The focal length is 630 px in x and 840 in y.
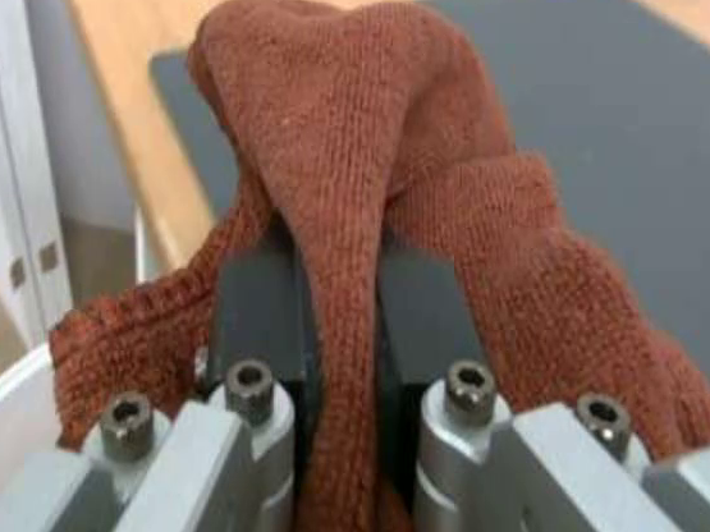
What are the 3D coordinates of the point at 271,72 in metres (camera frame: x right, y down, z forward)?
(-0.020, -0.034, 0.144)

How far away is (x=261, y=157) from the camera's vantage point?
13.0 centimetres

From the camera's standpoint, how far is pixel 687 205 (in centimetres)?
36.7

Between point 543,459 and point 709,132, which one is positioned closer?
point 543,459

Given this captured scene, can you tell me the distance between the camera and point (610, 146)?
392 mm

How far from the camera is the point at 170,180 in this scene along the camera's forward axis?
1.062ft

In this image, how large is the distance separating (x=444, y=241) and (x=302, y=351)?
0.05m

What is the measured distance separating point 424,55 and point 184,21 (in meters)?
0.32

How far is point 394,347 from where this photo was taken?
0.332 feet

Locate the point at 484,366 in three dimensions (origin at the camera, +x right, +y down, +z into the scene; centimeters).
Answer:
(1.9, 1.1, 9.7)

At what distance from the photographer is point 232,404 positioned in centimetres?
9.0

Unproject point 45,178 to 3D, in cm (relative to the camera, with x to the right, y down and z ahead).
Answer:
(-50.9, -10.7, 96.1)

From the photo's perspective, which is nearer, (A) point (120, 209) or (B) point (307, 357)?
(B) point (307, 357)

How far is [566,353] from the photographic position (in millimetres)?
121

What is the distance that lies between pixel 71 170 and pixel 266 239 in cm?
109.5

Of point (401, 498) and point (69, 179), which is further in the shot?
point (69, 179)

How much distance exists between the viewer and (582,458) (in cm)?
7.8

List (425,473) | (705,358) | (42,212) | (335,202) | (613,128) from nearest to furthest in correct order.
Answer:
(425,473), (335,202), (705,358), (613,128), (42,212)

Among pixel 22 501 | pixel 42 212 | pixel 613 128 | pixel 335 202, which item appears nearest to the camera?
pixel 22 501

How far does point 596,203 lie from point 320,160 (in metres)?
0.27

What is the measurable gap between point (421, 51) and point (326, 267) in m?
0.06

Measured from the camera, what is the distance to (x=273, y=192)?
12.5 cm
